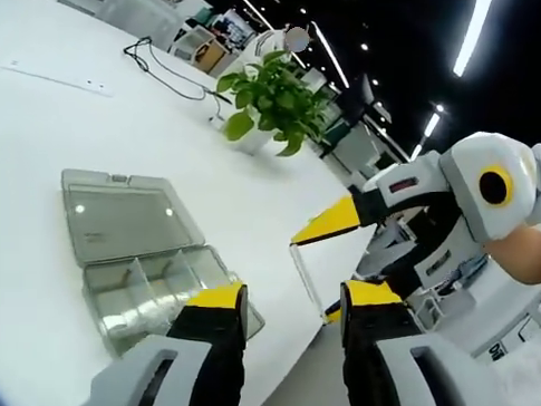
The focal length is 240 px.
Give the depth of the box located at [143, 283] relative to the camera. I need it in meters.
The box located at [143, 283] has a depth from the camera of 0.178 m.
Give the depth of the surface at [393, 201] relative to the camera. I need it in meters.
The surface at [393, 201] has a depth from the camera of 0.144 m.
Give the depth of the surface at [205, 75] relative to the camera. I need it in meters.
The surface at [205, 75] has a depth from the camera of 1.063 m.
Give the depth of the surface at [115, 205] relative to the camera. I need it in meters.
The surface at [115, 205] has a depth from the camera of 0.223 m.
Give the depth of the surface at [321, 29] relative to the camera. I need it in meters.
The surface at [321, 29] has a depth from the camera of 3.975 m.
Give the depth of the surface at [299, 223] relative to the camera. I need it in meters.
The surface at [299, 223] has a depth from the camera of 0.624 m.
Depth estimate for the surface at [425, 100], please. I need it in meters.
The surface at [425, 100] has a depth from the camera of 3.401 m.
